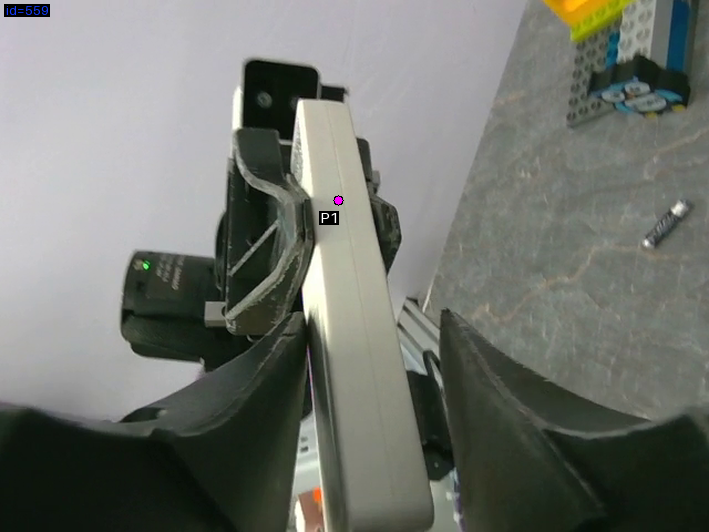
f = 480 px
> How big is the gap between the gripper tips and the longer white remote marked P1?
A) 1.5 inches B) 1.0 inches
A)
